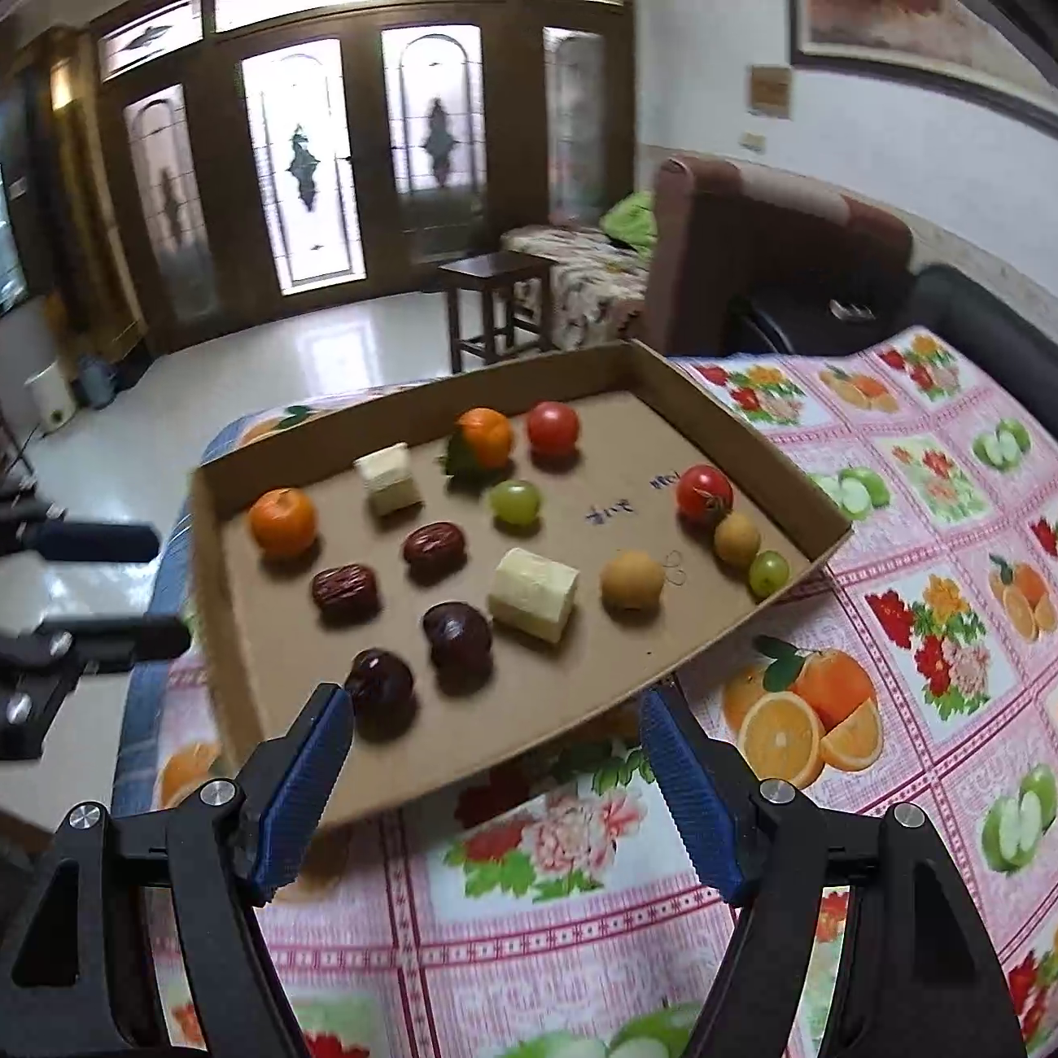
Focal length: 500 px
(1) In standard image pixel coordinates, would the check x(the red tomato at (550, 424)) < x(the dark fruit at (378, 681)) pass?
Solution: no
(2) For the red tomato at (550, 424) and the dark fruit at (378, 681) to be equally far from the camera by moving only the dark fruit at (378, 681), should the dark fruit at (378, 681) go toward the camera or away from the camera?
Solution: away from the camera
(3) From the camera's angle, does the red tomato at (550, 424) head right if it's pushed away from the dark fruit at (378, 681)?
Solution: yes
